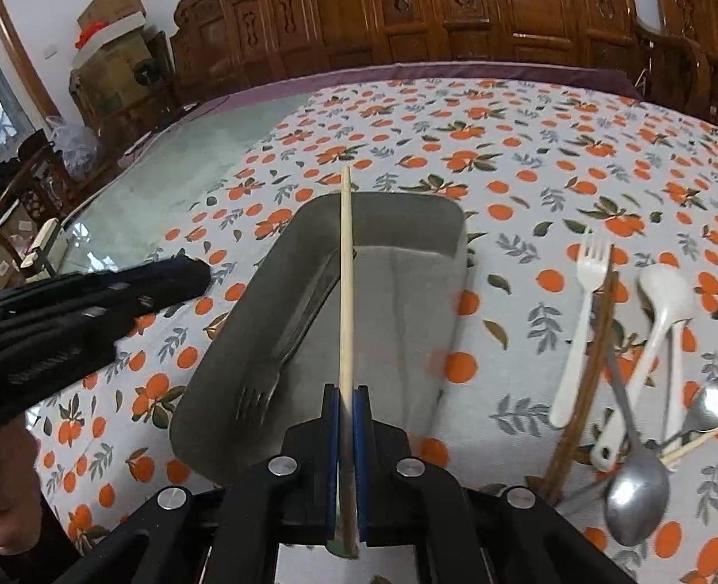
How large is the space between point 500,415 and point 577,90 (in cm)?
56.8

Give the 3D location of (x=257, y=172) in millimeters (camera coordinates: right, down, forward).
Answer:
(-138, -165, 453)

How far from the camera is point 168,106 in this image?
155.5cm

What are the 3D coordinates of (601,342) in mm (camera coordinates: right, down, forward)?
(152, 29, 182)

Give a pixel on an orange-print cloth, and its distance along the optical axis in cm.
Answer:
(549, 164), 31.6 cm

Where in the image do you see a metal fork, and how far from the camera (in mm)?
(261,382), 213 mm

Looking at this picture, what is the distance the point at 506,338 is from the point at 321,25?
143.9 centimetres

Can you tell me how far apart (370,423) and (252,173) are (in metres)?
0.436

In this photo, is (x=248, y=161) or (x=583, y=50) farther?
(x=583, y=50)

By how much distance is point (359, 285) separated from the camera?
26.6cm

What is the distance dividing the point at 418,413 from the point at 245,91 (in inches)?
65.34

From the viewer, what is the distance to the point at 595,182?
285 mm

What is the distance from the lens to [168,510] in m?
0.056

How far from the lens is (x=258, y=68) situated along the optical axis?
134.7 centimetres

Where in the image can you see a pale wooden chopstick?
(346, 279)

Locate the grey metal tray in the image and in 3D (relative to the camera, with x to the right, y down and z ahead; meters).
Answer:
(422, 221), at (0.046, -0.051, 0.250)

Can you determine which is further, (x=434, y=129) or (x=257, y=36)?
(x=257, y=36)

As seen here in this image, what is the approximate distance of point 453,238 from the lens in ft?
0.791

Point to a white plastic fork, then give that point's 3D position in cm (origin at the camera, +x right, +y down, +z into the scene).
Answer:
(580, 325), at (14.3, 2.0, 19.5)

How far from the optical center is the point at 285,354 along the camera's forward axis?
0.240m

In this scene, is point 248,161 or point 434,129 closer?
point 434,129

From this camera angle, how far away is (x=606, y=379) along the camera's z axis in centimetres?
17.2
